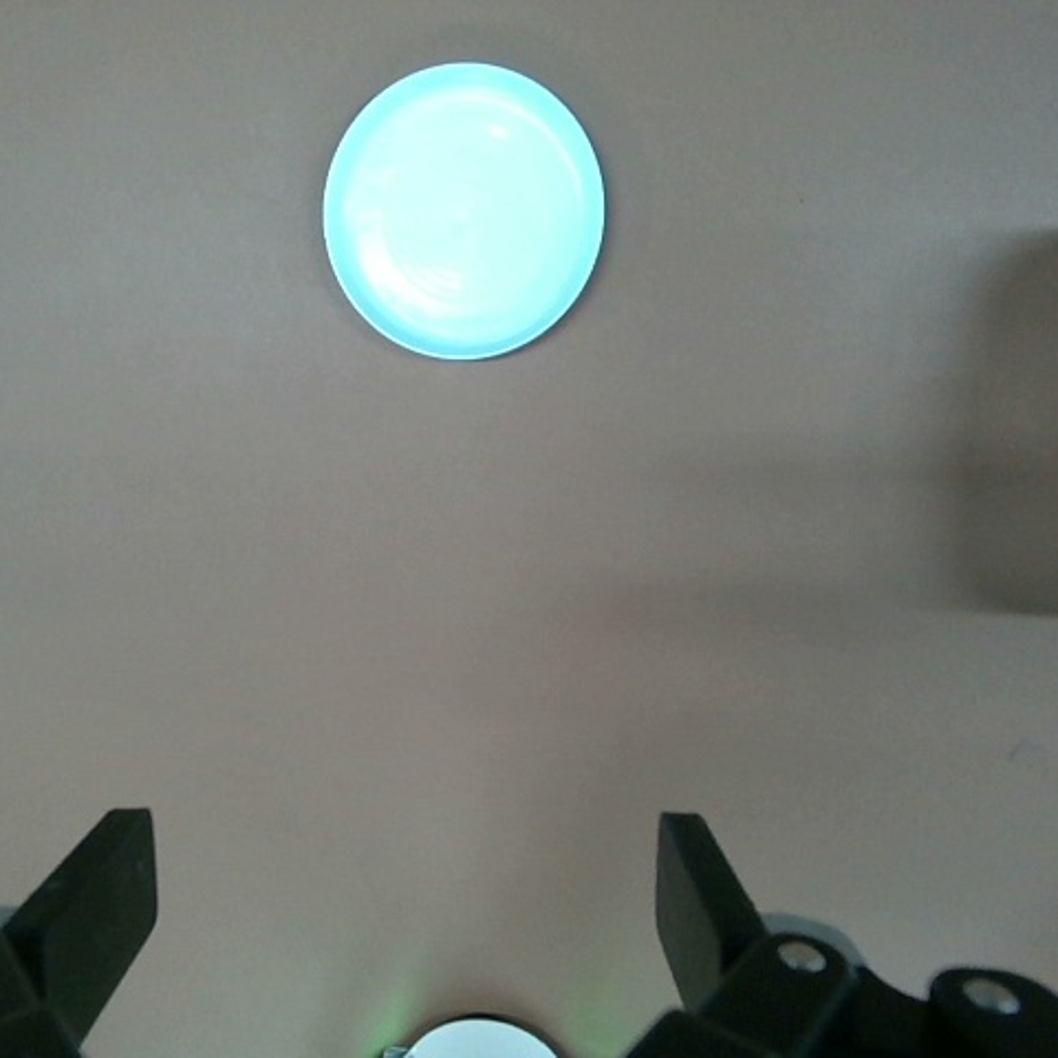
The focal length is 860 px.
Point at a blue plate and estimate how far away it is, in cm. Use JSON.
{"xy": [463, 192], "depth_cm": 56.7}
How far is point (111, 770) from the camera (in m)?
0.694
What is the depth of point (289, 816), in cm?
68.7
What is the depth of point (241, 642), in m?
0.658
